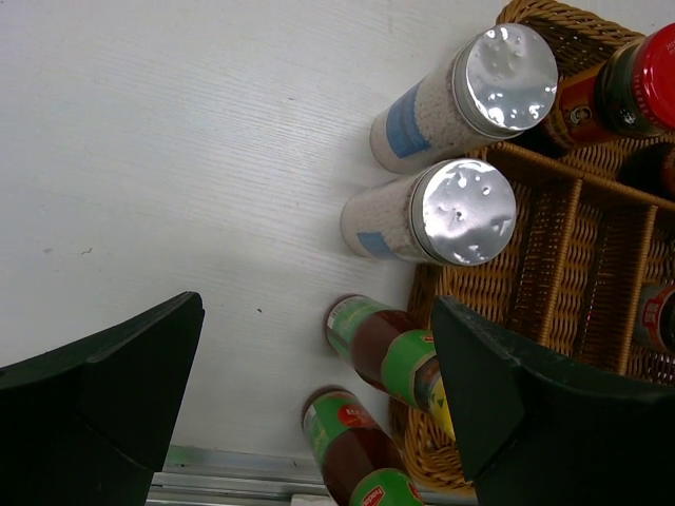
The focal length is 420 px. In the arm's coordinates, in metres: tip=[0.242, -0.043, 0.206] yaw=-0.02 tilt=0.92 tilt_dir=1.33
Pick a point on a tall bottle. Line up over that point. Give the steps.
Tall bottle: at (378, 337)
Going straight down, the gripper lands at: (259, 278)
Error right in the image ≈ 0.060 m
Error up in the image ≈ -0.032 m
Image right, in the arm's axes = (cos(yaw), sin(yaw)) = (cos(-0.02), sin(-0.02)) = (1.000, -0.020)
Image up, in the arm's axes = (-sin(yaw), cos(yaw)) = (0.020, 1.000)
Move = error right × image right + error up × image up = 0.060 × (1.000, -0.020) + (-0.032) × (0.020, 1.000) = (0.059, -0.033) m
Goal = tip + move = (0.242, -0.043) + (0.059, -0.033) = (0.301, -0.076) m
Distance to move = √(0.059² + (-0.033)²) = 0.068 m
Already lined up (within 0.02 m)? 0.068 ≥ 0.02, so no
